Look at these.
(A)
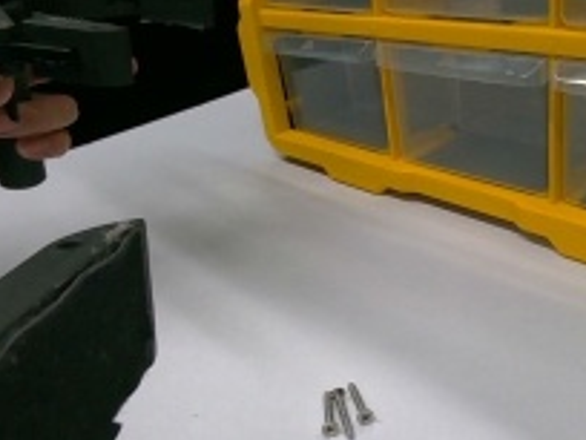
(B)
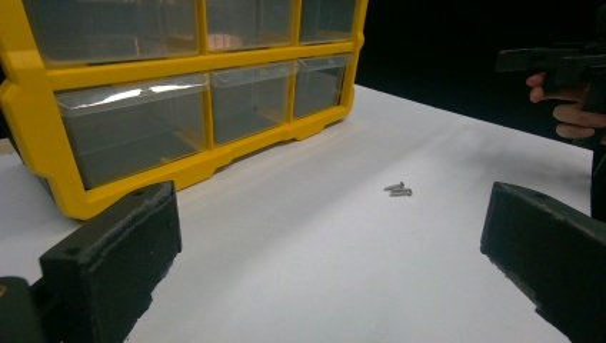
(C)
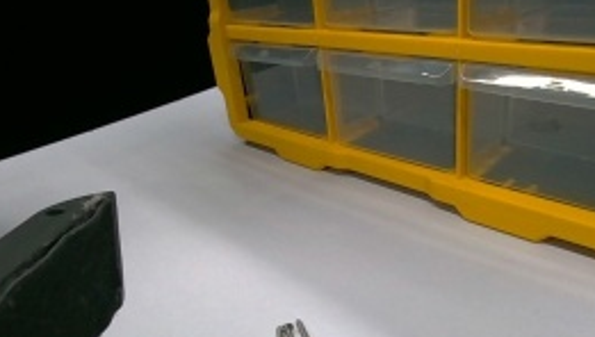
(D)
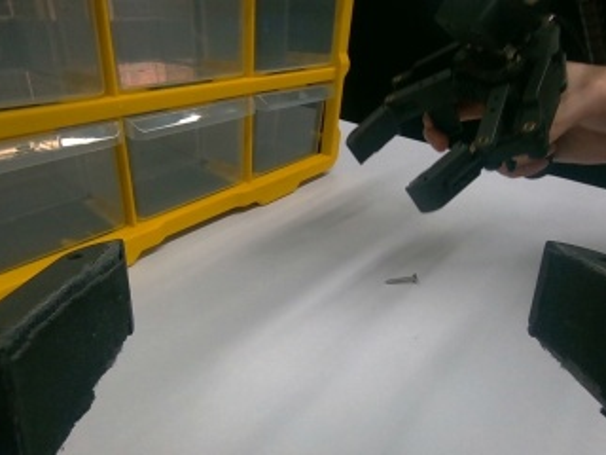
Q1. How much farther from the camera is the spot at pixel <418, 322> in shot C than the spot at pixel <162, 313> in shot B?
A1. 6.3 cm.

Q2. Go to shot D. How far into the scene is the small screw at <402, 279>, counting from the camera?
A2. Roughly 31.6 cm.

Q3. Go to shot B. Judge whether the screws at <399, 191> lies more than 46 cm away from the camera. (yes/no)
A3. No.

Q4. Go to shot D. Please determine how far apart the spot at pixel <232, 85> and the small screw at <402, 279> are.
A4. Roughly 20.1 cm.

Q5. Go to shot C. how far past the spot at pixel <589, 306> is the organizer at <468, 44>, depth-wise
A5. Roughly 4.4 cm.

